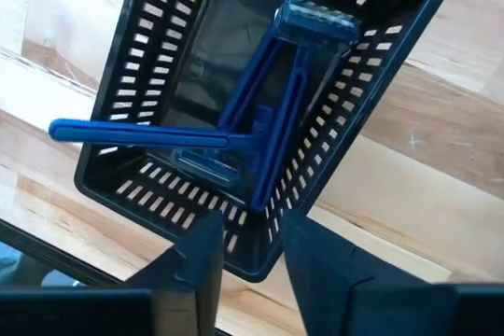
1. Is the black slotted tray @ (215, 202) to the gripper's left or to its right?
Left.
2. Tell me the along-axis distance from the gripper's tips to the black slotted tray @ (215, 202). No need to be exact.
I'd say 7 centimeters.
